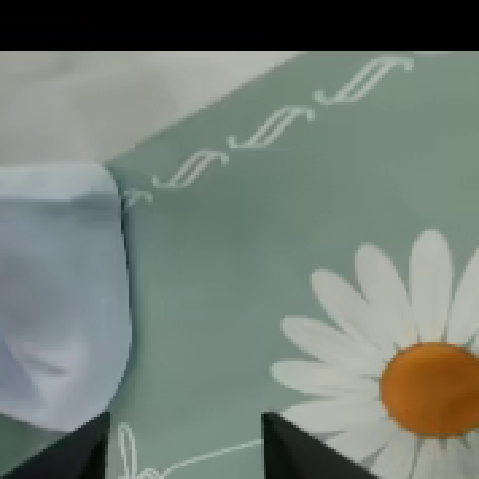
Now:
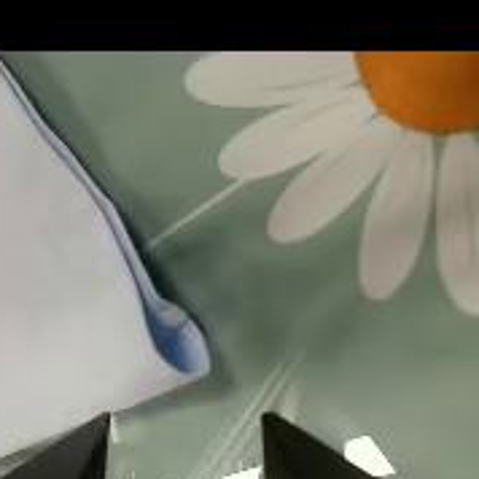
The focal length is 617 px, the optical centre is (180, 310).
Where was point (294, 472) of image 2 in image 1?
on the gripper
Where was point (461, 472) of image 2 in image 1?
out of view
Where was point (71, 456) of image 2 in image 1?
on the gripper
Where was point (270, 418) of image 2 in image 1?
on the gripper
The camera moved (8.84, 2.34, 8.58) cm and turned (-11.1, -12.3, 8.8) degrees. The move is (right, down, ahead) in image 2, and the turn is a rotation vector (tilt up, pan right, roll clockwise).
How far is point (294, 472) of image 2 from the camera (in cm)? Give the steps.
Match in image 1: it moves with the camera, so can't triangulate
Depth ≈ 15.9 cm
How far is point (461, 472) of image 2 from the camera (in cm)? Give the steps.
Match in image 1: out of view, so can't triangulate
Depth ≈ 18.9 cm
